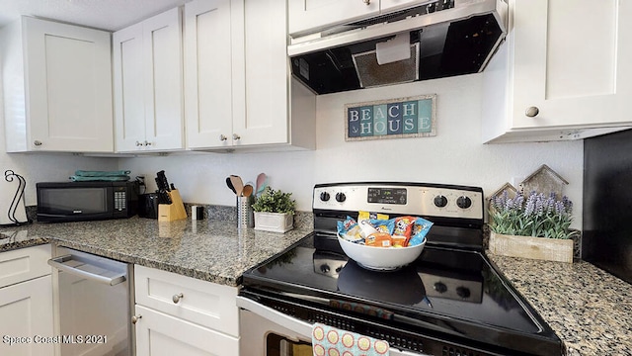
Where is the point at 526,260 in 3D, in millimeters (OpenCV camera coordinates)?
(786, 307, 928)

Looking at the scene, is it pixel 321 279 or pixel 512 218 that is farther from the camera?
pixel 512 218

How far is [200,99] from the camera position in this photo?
137 cm

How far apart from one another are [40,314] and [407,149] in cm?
205

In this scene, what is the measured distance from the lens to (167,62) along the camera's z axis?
145cm

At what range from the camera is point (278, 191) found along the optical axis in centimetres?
144

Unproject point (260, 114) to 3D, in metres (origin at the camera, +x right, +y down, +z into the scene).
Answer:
(-0.27, -0.31, 1.21)

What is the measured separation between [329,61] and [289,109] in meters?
0.27

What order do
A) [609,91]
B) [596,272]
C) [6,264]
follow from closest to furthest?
[609,91], [596,272], [6,264]

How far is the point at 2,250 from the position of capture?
1.18 meters

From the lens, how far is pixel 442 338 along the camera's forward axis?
1.87ft

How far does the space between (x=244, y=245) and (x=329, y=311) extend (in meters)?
0.58

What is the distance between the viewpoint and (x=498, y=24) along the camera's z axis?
2.53 ft

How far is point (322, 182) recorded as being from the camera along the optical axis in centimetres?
144

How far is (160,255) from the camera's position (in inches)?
39.2

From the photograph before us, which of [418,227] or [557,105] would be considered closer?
[557,105]

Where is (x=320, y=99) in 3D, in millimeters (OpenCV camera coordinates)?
(26, -451, 1429)

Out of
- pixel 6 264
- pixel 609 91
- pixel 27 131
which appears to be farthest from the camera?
pixel 27 131

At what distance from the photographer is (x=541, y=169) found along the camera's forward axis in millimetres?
1029

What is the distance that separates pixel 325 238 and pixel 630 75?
1.15 metres

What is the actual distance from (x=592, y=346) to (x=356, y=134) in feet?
3.53

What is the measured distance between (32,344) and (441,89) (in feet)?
7.85

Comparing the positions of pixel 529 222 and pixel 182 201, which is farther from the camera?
pixel 182 201
